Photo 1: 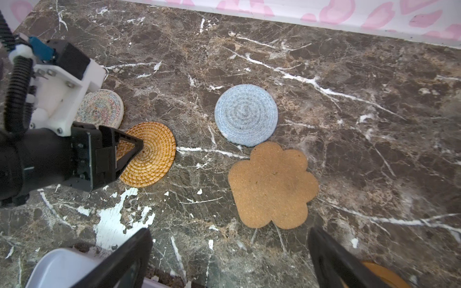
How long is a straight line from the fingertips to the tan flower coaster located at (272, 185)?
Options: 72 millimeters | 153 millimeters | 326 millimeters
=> 153 millimeters
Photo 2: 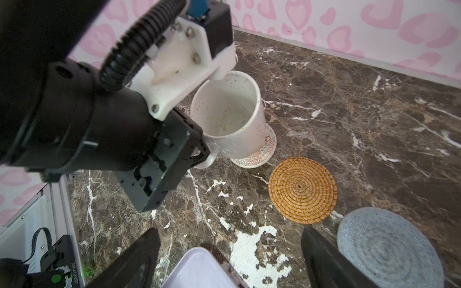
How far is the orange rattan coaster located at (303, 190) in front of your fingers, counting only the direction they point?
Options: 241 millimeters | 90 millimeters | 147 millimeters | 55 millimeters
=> 147 millimeters
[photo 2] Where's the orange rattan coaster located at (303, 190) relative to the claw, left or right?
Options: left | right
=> right
